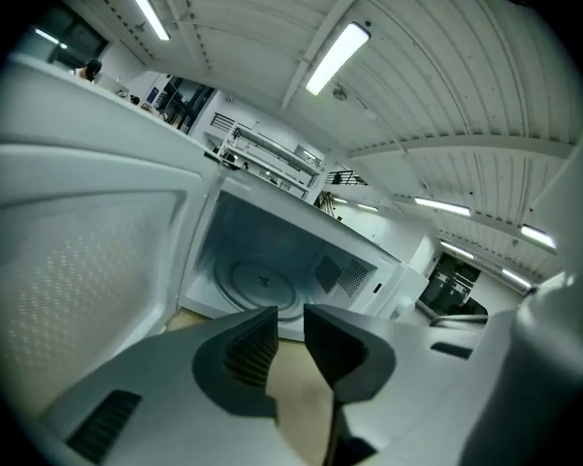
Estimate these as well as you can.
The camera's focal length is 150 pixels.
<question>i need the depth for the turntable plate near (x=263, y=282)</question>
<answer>Maybe 352 millimeters.</answer>
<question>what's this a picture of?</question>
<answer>a wide-angle, tilted view from a gripper facing an open, empty white microwave in a big room with a white ceiling.</answer>
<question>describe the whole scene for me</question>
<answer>a gripper with two dark fingertips is in front of a white microwave with its door swung open, and a round turntable plate can be seen inside. the view is tilted and wide-angle, set in a large indoor room with a white ribbed ceiling and long bright lights. shelving and dark windows or openings show up in the background.</answer>
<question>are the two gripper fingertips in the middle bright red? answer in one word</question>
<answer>black</answer>
